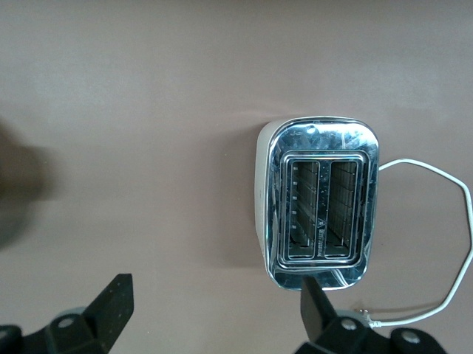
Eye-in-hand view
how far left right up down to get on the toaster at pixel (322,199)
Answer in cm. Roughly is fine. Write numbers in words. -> Right thirteen centimetres, up one centimetre
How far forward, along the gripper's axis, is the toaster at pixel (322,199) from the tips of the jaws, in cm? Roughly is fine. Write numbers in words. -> Twenty-two centimetres
